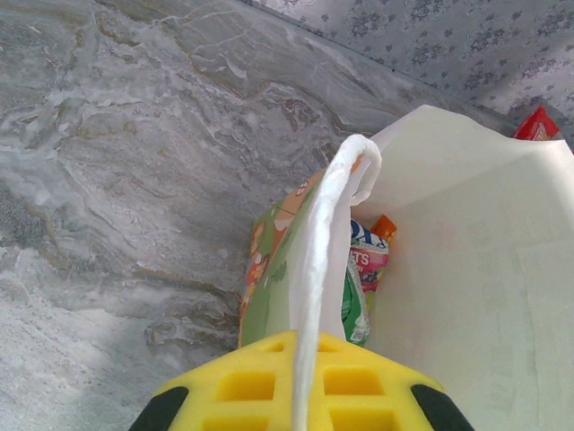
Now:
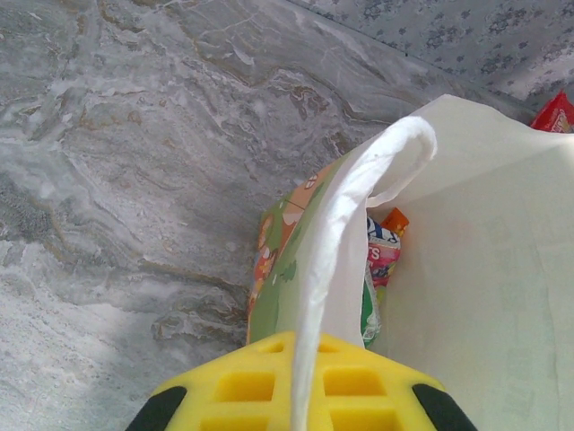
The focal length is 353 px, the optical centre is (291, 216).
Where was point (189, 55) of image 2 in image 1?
[184, 68]
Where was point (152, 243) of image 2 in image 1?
[145, 250]
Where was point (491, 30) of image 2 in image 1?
[473, 48]
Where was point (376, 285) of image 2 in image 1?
[365, 290]
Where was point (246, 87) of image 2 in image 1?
[238, 99]
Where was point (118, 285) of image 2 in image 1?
[112, 290]
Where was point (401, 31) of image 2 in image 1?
[387, 48]
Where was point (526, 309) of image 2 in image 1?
[507, 308]
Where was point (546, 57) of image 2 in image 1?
[525, 73]
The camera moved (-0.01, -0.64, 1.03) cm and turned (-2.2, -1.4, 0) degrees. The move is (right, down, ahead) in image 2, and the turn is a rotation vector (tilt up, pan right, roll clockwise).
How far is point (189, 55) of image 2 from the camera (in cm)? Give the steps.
In image 1: (184, 68)
Lens distortion: small
With the camera's turn undone = (184, 68) rotated by (2.2, 1.4, 0) degrees = (192, 53)
Disparity in x = 192 - 189 = 3 px, too small to triangulate
Depth by eye ≈ 40.5 cm
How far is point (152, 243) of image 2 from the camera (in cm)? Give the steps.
In image 1: (145, 250)
Lens distortion: small
With the camera's turn undone = (145, 250) rotated by (2.2, 1.4, 0) degrees = (155, 236)
Disparity in y = 236 - 243 = -7 px, too small to triangulate
Depth by eye ≈ 34.2 cm
